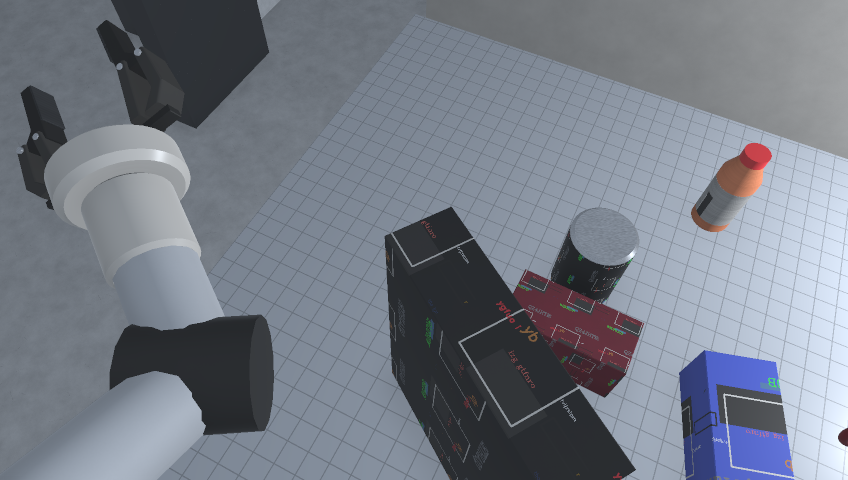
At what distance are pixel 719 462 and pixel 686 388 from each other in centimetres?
10.1

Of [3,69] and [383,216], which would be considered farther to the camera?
[3,69]

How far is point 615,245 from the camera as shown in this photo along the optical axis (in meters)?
0.63

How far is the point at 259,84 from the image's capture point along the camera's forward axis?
217.3cm

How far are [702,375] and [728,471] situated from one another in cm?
9.6

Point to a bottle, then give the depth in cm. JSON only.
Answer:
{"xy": [731, 188], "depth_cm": 70.3}

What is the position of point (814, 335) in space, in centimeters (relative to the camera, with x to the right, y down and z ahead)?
(45.9, 11.2, 69.6)

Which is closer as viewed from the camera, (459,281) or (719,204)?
(459,281)

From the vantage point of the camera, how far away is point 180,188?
0.38 metres

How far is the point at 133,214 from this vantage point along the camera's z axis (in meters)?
0.33

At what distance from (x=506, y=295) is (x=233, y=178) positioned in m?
1.70

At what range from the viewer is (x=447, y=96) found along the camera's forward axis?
0.89 metres

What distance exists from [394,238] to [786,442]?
1.426 feet

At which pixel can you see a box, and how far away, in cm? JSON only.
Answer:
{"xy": [580, 332], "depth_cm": 60.9}

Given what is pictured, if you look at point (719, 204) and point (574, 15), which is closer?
point (719, 204)

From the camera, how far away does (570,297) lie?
63.1 cm

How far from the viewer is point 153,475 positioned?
272 mm

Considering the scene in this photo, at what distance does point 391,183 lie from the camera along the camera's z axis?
0.80 meters

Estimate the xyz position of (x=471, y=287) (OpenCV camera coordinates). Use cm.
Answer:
(3.2, 3.2, 40.2)
